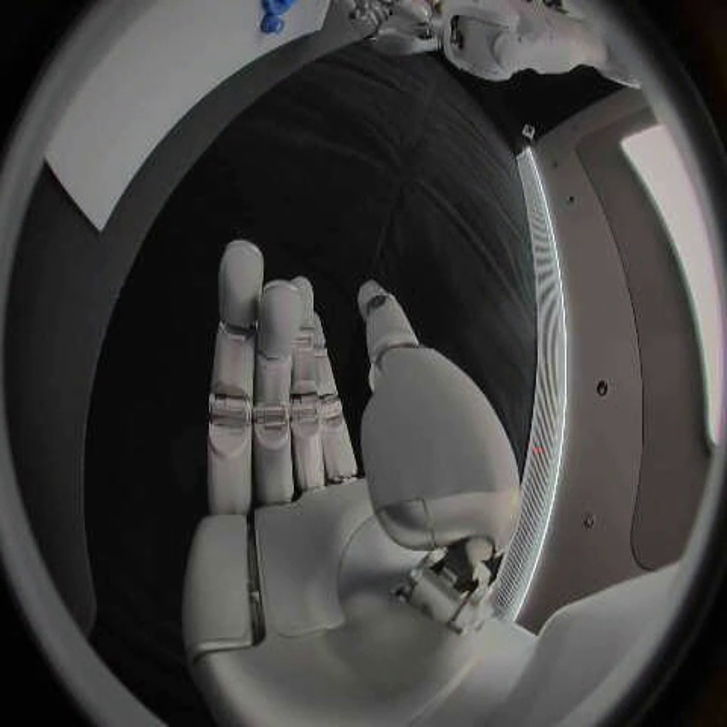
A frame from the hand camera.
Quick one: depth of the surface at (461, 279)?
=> Approx. 0.813m
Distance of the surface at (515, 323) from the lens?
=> Approx. 1.008m
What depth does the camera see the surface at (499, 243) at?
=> Approx. 1.031m
